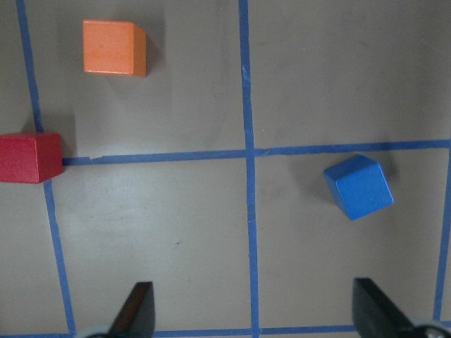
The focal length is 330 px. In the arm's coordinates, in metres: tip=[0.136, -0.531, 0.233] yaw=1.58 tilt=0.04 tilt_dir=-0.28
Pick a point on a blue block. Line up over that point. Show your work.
Blue block: at (356, 181)
Spot straight below the gripper: (240, 189)
Gap right in the picture ≈ 0.117 m
Gap up in the picture ≈ 0.018 m
Picture right, in the arm's axes = (cos(yaw), sin(yaw)) = (cos(1.58), sin(1.58)) = (-0.009, 1.000)
Picture up, in the arm's axes = (-sin(yaw), cos(yaw)) = (-1.000, -0.009)
Move = gap right × picture right + gap up × picture up = 0.117 × (-0.009, 1.000) + 0.018 × (-1.000, -0.009) = (-0.019, 0.117) m
Goal = tip + move = (0.136, -0.531) + (-0.019, 0.117) = (0.117, -0.414) m
Distance to move = √((-0.019)² + 0.117²) = 0.119 m
Lined up already (within 0.02 m)? 0.119 ≥ 0.02, so no
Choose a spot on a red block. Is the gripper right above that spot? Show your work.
Red block: at (30, 155)
Spot straight below the gripper: (240, 189)
Gap right in the picture ≈ -0.218 m
Gap up in the picture ≈ 0.051 m
Picture right, in the arm's axes = (cos(yaw), sin(yaw)) = (cos(1.58), sin(1.58)) = (-0.009, 1.000)
Picture up, in the arm's axes = (-sin(yaw), cos(yaw)) = (-1.000, -0.009)
Move = gap right × picture right + gap up × picture up = -0.218 × (-0.009, 1.000) + 0.051 × (-1.000, -0.009) = (-0.049, -0.218) m
Goal = tip + move = (0.136, -0.531) + (-0.049, -0.218) = (0.087, -0.749) m
Distance to move = √((-0.049)² + (-0.218)²) = 0.223 m
Lined up (within 0.02 m)? 0.223 ≥ 0.02, so no
